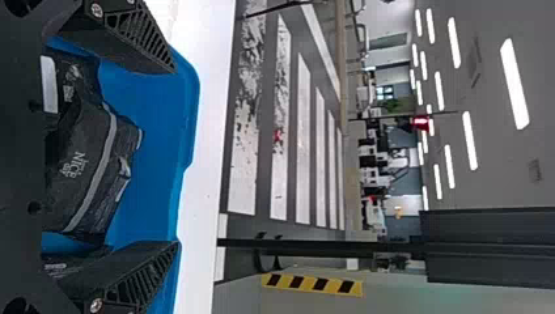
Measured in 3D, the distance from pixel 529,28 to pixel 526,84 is 0.63 m.
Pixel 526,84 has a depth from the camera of 3.27 m.
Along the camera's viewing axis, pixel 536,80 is 3.12 m out.
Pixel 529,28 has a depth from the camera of 3.21 m.
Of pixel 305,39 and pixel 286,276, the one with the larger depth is pixel 305,39.
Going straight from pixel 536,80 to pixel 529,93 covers 0.16 m.
